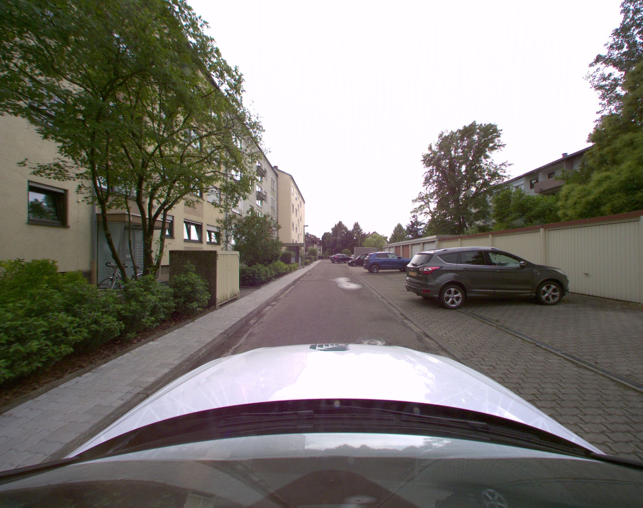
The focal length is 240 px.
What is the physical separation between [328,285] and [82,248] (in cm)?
890

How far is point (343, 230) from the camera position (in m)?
74.3

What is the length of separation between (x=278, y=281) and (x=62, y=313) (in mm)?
9659

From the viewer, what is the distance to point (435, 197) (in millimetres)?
37060

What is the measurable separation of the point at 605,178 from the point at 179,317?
14.5 metres

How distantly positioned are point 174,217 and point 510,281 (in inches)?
561

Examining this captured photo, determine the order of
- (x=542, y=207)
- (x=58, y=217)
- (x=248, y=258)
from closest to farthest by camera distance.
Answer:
(x=58, y=217) → (x=248, y=258) → (x=542, y=207)

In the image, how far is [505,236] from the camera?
10999mm

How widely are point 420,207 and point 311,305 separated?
40024 mm

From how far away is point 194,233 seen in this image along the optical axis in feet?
48.4

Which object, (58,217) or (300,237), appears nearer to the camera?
(58,217)

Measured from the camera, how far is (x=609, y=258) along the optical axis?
6946mm

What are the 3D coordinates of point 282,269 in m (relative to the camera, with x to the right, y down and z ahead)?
(-2.71, 1.00, 14.89)

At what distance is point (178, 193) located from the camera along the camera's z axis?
525cm

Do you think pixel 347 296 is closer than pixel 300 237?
Yes

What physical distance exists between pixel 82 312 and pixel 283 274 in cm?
1342

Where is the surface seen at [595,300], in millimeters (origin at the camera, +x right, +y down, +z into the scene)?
(7654, 1341, 6832)

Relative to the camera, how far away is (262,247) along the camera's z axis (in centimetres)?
1397

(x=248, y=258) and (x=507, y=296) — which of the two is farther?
(x=248, y=258)

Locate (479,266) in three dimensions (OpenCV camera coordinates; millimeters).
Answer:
(4315, 377, 6750)

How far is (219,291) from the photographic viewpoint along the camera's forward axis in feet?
21.8

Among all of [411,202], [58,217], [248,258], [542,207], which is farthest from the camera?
[411,202]

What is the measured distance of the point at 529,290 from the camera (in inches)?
263
